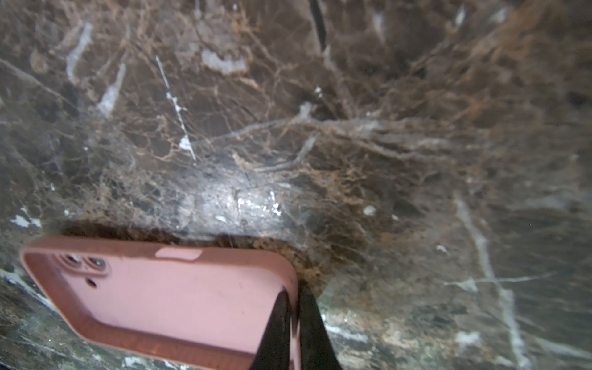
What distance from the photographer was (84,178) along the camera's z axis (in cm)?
9.8

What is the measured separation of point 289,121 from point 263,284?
0.225 feet

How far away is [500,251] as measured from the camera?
7.0 cm

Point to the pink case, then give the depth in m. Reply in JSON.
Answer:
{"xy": [166, 294], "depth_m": 0.113}

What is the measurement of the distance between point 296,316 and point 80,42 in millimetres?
129

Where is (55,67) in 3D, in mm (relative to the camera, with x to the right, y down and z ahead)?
(-94, -42, 80)

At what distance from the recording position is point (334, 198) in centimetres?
7.6

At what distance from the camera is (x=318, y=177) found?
0.244ft

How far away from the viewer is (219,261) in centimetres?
9.0

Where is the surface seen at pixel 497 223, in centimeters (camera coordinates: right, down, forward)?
(6.6, 1.2, 6.7)

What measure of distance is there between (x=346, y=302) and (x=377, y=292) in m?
0.015

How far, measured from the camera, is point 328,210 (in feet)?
0.255

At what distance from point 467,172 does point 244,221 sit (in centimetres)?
8.0

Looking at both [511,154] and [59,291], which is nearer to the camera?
[511,154]

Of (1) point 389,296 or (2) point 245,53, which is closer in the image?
(2) point 245,53

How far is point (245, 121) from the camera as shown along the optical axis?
0.073 meters

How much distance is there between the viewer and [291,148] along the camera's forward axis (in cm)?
7.3

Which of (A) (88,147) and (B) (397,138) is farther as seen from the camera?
(A) (88,147)
